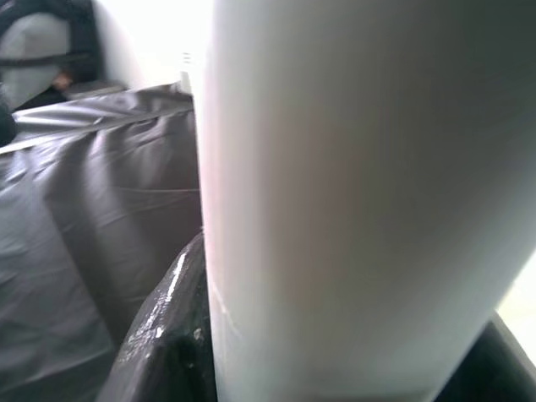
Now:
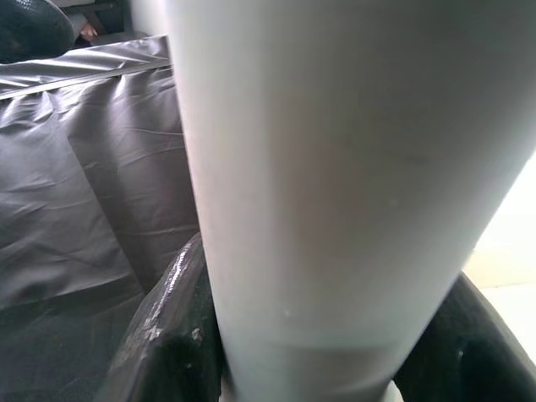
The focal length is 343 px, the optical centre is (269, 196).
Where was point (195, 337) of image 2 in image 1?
on the gripper
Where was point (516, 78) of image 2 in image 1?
out of view
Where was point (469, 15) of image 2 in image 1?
out of view
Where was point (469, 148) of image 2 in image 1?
out of view
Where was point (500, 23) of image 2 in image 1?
out of view
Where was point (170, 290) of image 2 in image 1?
on the gripper
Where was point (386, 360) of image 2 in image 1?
out of view
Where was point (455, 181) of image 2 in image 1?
out of view
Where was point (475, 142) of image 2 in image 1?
out of view
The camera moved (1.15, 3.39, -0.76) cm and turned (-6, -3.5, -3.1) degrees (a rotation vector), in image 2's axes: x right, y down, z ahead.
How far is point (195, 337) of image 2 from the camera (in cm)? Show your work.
Match in image 1: it moves with the camera, so can't triangulate
Depth: about 5.8 cm
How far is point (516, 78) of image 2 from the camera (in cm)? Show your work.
Match in image 1: out of view, so can't triangulate
Depth: about 4.1 cm
